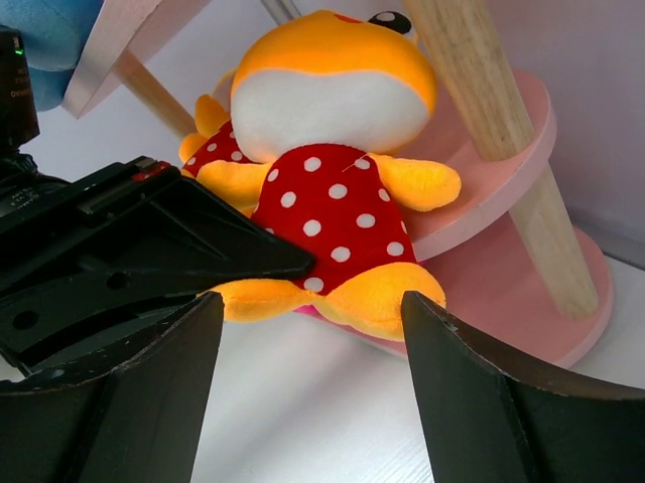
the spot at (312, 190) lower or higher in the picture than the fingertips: higher
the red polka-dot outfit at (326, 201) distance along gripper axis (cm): 5.3
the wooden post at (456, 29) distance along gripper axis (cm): 9.6
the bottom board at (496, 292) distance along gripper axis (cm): 11.2
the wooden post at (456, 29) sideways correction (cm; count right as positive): 6.1
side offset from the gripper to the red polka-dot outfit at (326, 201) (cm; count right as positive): 0.6
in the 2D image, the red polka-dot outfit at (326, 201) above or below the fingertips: above
